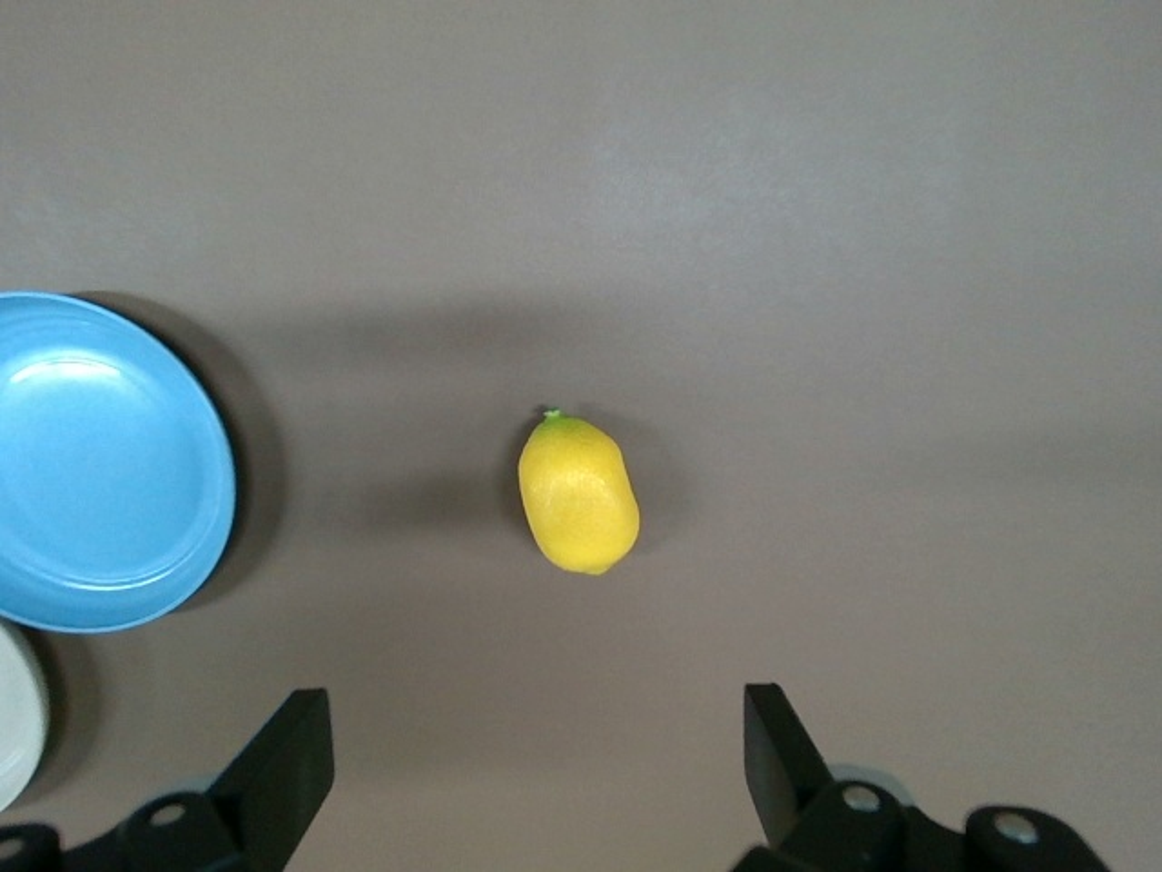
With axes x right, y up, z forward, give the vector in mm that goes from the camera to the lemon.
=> (-3, -31, 356)
